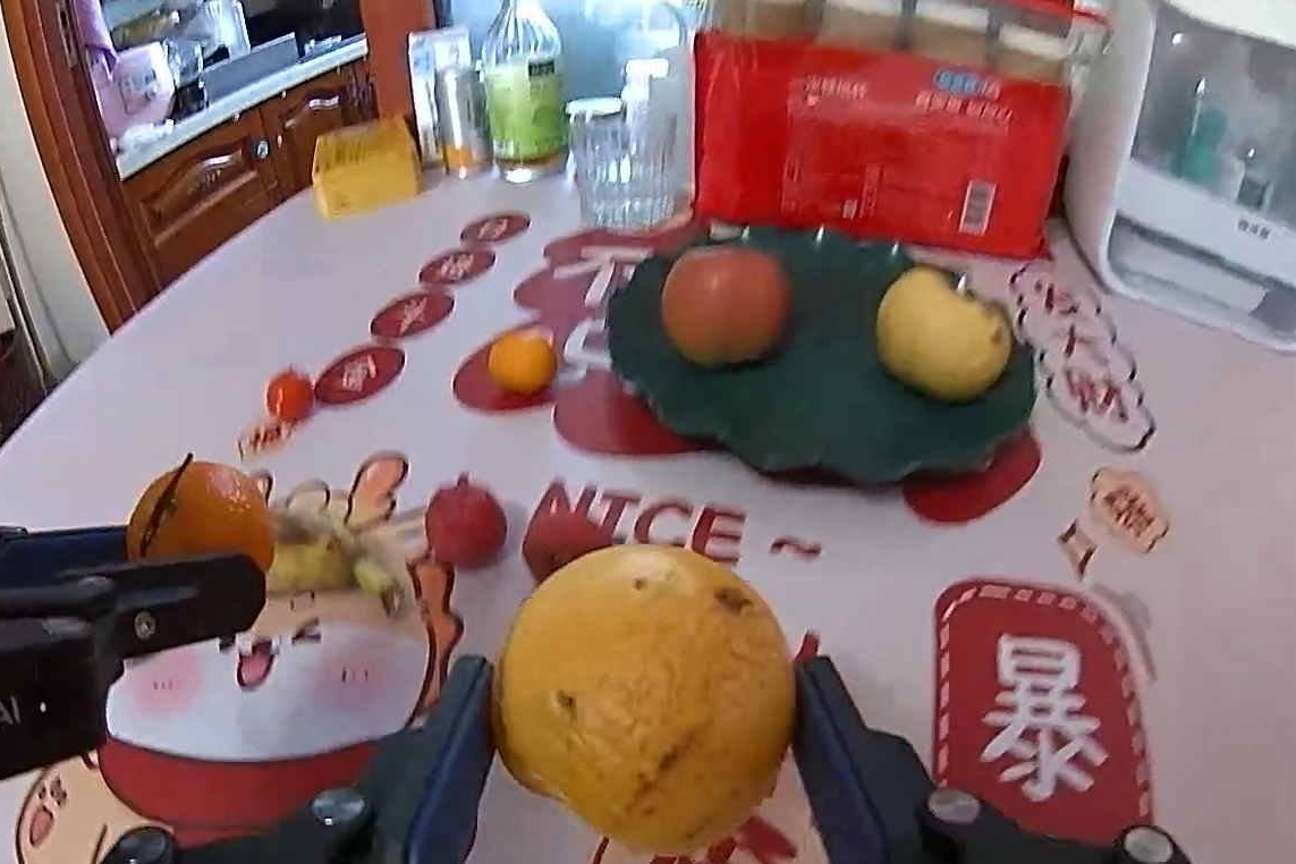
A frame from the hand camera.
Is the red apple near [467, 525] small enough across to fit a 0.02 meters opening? nope
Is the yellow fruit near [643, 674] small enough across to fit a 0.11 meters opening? yep
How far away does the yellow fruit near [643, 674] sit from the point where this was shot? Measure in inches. around 3.8 inches
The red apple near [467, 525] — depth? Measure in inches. around 10.6 inches
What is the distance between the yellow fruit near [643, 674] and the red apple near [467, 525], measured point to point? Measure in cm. around 18.7 centimeters
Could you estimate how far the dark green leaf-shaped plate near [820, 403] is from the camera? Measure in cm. around 34.2 centimeters
